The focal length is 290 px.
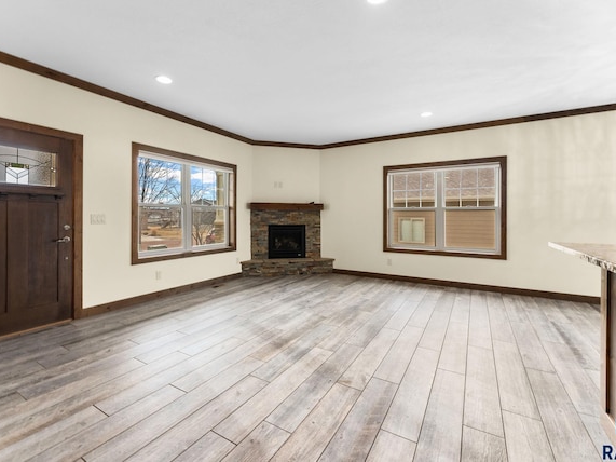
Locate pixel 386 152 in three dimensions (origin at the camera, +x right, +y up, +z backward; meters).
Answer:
(1.51, 1.50, -5.64)

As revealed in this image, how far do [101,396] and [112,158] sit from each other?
2917 millimetres

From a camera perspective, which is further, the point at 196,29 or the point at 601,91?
the point at 601,91

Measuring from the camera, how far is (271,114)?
4.52m

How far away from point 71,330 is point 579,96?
6.63 meters

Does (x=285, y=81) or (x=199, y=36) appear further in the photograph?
(x=285, y=81)

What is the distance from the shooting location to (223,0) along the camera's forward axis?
6.98ft

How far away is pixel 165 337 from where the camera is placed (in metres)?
2.90

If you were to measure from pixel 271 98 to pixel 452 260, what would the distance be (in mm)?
3920

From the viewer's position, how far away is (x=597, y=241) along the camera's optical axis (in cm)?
412

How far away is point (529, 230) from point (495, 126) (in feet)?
5.61

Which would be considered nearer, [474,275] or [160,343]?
[160,343]

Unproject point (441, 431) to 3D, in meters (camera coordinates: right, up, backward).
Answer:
(0.76, -1.14, -1.67)

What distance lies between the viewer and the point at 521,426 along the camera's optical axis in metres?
1.70

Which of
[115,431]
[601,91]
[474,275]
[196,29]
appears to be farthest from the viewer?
[474,275]

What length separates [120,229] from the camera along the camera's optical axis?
149 inches

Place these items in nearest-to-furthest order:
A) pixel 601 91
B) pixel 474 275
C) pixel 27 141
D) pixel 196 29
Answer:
pixel 196 29 < pixel 27 141 < pixel 601 91 < pixel 474 275

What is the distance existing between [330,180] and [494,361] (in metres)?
4.48

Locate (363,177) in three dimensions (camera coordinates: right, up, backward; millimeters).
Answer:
(1098, 1072, -5891)

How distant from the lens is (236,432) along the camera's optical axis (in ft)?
5.37

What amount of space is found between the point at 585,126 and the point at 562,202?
1085mm

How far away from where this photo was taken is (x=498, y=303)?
413 cm

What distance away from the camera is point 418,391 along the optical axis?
2.05 m
